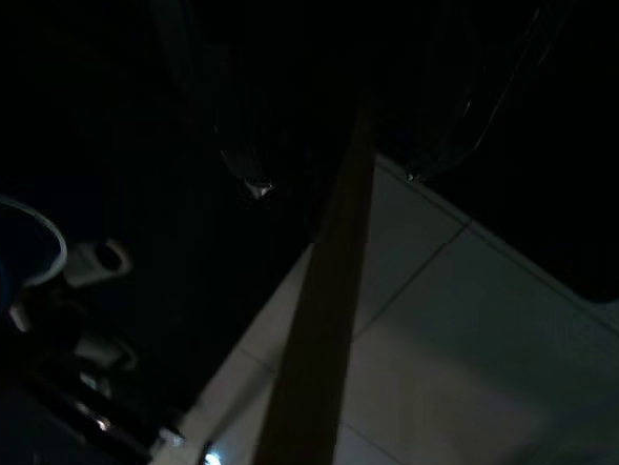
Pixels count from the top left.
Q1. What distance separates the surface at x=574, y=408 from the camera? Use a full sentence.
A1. The surface at x=574, y=408 is at a depth of 32.6 in.

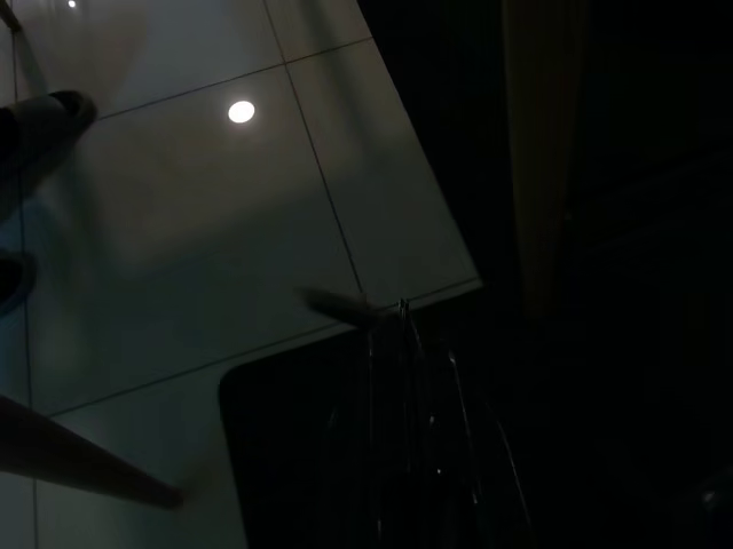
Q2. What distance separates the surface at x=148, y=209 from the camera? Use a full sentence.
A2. The surface at x=148, y=209 is at a depth of 34.0 in.

